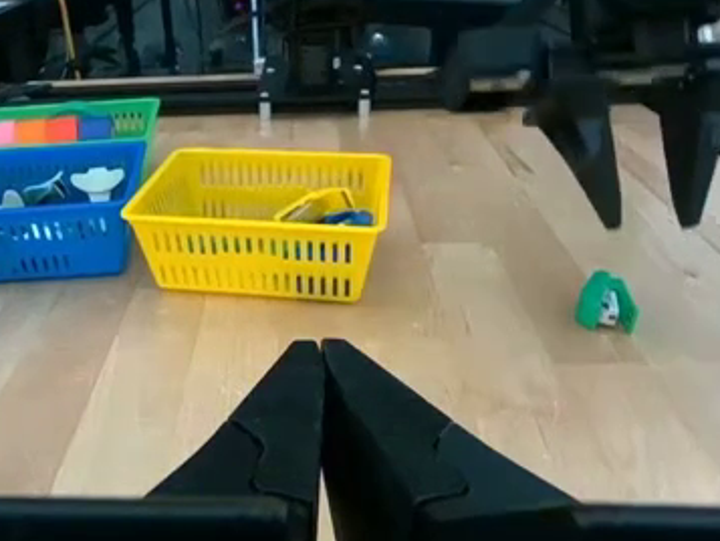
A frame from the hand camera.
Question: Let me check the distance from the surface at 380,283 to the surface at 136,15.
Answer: I get 281.1 centimeters.

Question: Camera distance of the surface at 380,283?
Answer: The camera is 40.8 centimeters from the surface at 380,283.

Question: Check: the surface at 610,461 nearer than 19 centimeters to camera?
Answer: no

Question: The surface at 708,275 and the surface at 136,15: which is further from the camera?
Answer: That's the surface at 136,15.

